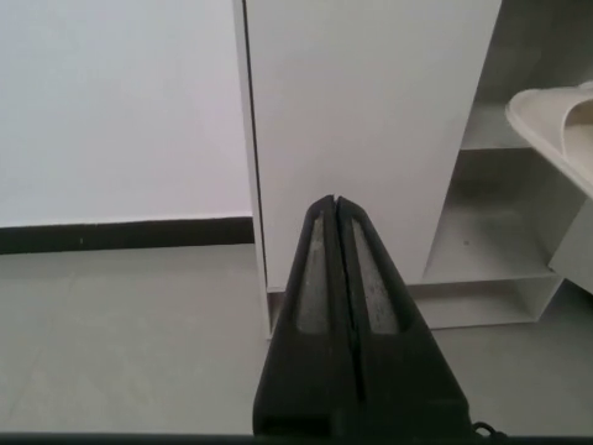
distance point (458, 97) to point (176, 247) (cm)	58.0
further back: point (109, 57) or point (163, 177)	point (163, 177)
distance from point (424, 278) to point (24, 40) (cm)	66.6
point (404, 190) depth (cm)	46.8
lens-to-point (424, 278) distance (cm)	58.6
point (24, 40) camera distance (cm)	57.0
